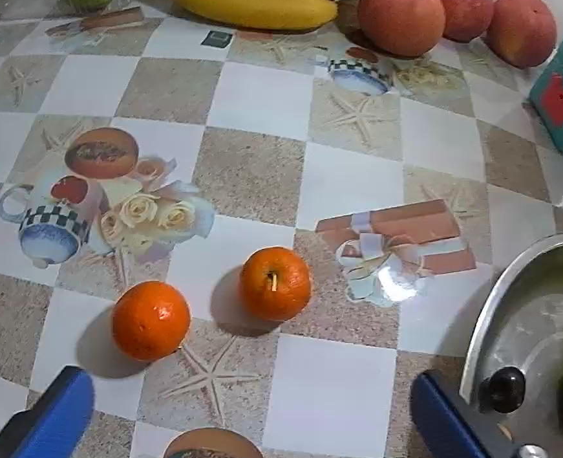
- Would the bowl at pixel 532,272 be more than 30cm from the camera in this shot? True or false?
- False.
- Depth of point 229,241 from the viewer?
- Approx. 22.4cm.
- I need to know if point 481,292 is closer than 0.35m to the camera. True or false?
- True.
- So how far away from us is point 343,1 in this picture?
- Approx. 33.6cm.
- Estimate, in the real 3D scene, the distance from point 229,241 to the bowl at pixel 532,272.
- Approx. 18.9cm.
